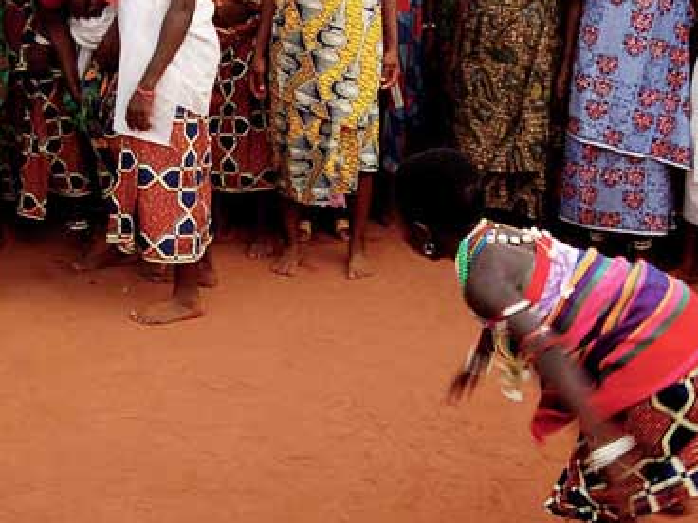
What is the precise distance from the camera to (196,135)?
4.84 m

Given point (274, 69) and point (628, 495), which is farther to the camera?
point (274, 69)

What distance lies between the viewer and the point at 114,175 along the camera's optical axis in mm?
5309

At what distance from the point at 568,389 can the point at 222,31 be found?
3.50 meters

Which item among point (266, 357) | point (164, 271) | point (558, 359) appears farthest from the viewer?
point (164, 271)

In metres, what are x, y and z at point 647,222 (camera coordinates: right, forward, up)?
(1.42, 5.61, 0.19)

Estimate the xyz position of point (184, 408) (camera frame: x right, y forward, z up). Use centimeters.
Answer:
(-59, 409, -53)

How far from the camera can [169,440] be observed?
3.84 m

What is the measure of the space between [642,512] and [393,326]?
2.24 meters

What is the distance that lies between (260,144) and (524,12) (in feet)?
4.71

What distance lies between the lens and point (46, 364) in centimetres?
442

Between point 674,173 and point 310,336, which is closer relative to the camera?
point 310,336

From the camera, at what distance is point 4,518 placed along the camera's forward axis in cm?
331

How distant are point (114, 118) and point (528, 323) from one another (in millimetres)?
2936

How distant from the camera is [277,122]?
543 centimetres

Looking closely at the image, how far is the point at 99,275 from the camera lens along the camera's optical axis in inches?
215

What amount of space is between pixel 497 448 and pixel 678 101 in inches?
93.6

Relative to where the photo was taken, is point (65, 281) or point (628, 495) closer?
point (628, 495)

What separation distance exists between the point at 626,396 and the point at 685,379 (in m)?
0.14

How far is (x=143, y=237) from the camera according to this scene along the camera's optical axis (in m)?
4.87

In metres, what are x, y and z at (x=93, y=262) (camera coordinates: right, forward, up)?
(-1.25, 5.53, 0.00)

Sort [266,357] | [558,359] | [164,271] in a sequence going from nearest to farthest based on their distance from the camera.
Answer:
[558,359]
[266,357]
[164,271]

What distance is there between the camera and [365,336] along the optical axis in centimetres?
484
